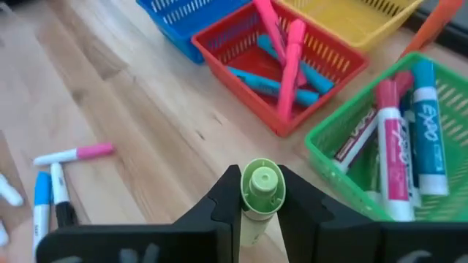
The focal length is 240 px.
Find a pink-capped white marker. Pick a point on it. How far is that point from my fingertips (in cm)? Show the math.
Where the fingertips would meet: at (257, 173), depth ≈ 10.9 cm
Pink-capped white marker: at (103, 149), depth ≈ 25.6 cm
Forward = object depth - fingertip depth = 25.6 - 10.9 = 14.7 cm
Right of the fingertips ≈ -15.4 cm
Down from the fingertips ≈ 0.0 cm
Total distance = √(forward² + right² + down²) = √(14.7² + (-15.4)² + 0.0²) = 21.3 cm
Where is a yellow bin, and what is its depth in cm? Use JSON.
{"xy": [361, 20], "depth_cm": 32.6}
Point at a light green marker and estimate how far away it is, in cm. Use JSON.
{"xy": [262, 180], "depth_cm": 8.1}
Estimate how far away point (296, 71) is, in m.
0.248
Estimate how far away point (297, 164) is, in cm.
24.2
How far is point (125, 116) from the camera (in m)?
0.287
